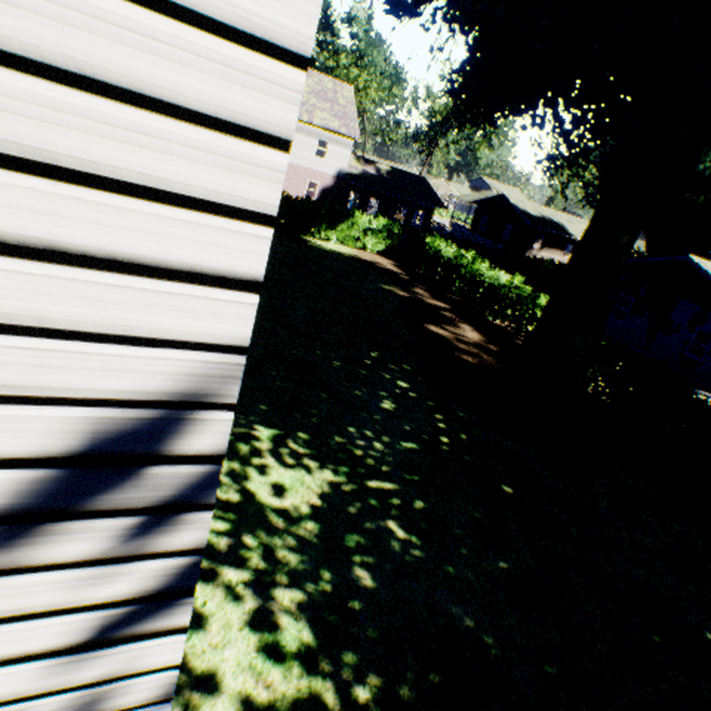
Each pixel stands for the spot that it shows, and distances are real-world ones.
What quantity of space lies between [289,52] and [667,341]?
29.2 metres

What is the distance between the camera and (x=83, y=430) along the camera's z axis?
1.18m

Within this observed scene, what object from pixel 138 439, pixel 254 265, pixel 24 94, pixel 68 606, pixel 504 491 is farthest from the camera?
pixel 504 491

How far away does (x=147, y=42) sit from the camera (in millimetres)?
880

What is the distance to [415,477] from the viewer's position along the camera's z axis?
945cm

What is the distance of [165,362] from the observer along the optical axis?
1.17 m

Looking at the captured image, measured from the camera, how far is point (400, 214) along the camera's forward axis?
45.2 m

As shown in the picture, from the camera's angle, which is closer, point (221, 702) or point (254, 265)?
point (254, 265)

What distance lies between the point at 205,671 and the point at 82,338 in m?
5.50

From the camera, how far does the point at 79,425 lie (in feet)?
3.85

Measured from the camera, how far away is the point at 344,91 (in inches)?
1675

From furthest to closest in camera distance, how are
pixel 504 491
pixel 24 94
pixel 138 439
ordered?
pixel 504 491 → pixel 138 439 → pixel 24 94

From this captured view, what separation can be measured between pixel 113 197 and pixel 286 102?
40 centimetres

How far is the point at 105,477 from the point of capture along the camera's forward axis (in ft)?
4.12

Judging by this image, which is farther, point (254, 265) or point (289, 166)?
point (289, 166)

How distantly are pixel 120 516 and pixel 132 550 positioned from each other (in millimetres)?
130

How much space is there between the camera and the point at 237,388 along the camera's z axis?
127 cm

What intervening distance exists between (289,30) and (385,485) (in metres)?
8.65

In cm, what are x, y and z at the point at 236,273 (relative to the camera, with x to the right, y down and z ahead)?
(-27, -20, 113)

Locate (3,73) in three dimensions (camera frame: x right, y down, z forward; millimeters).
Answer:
(-596, -484, 842)

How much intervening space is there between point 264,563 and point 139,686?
542cm

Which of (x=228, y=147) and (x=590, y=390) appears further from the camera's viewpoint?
(x=590, y=390)

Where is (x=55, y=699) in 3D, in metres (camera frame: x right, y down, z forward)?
(-0.89, 1.03, 1.54)
